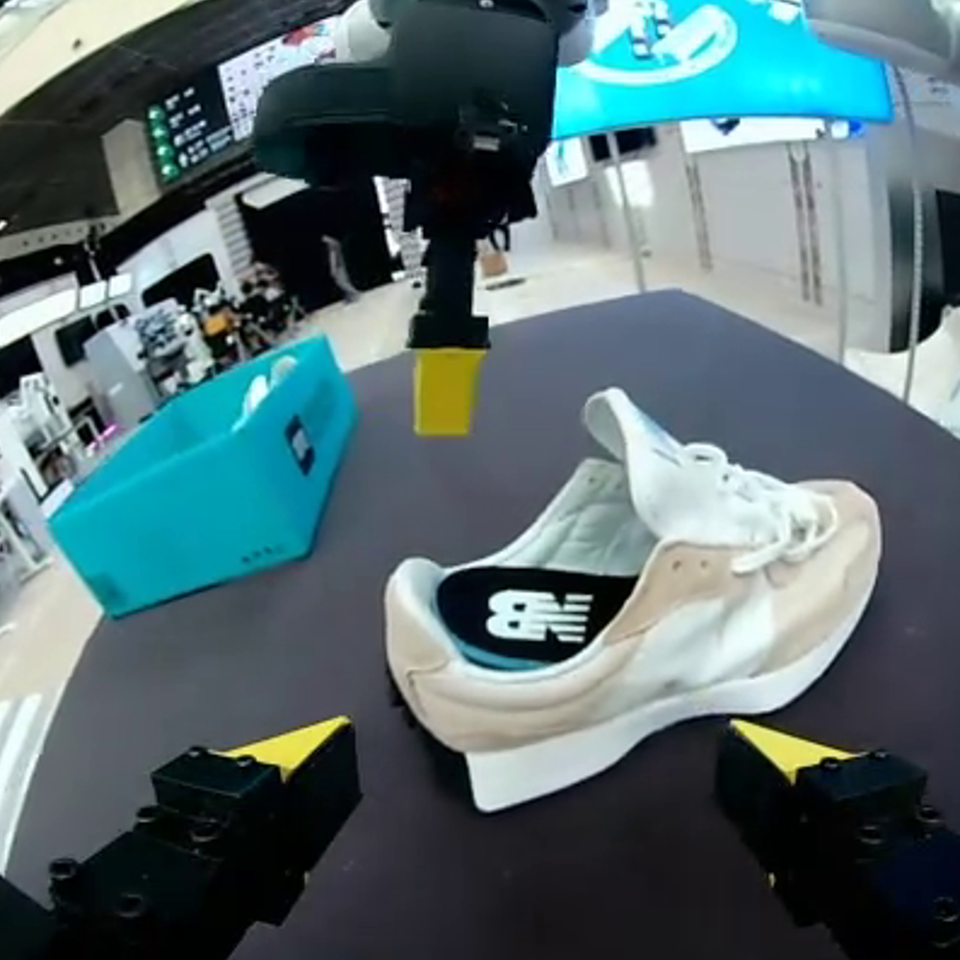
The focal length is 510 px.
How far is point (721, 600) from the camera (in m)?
0.198
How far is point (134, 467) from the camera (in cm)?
53.0
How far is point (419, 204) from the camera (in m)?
0.149
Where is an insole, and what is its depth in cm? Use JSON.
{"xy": [511, 617], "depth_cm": 20.9}
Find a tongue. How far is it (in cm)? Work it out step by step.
Location: (678, 504)
Endpoints: (614, 388), (706, 542)
Size in the image = √((706 − 614)² + (542 − 388)²) = 179 px
True size ≈ 6.7 cm
Distance = focal length × true size / size in the image = 510 × 6.7 / 179 = 19.1 cm
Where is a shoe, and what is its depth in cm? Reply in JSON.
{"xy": [683, 583], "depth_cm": 18.5}
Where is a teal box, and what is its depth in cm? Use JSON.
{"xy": [211, 496], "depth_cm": 38.9}
